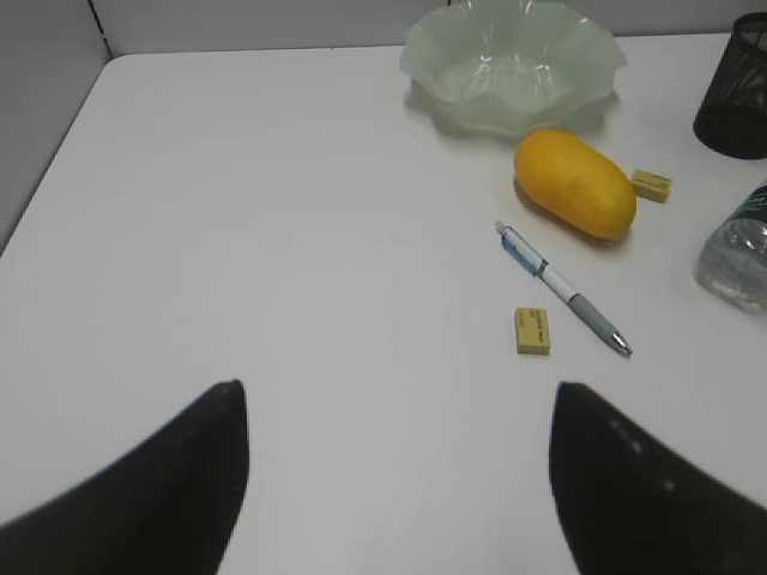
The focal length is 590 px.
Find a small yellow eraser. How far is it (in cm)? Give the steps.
Position in the image: (531, 322)
Opposite edges: (532, 308), (532, 353)
Apparent span = 353 - 308 = 45 px
Physical span ≈ 3.3 cm
Distance from the camera = focal length × physical span / apparent span = 590 × 3.3 / 45 = 43.3 cm
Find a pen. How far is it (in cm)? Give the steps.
Position in the image: (520, 250)
Opposite edges: (495, 226), (629, 355)
Apparent span = √((629 - 495)² + (355 - 226)²) = 186 px
Physical span ≈ 14.6 cm
Distance from the camera = focal length × physical span / apparent span = 590 × 14.6 / 186 = 46.3 cm
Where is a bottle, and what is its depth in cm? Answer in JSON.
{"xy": [731, 270], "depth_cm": 42.4}
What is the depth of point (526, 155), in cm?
49.3
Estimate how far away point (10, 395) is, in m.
0.40
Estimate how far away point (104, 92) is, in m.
0.65
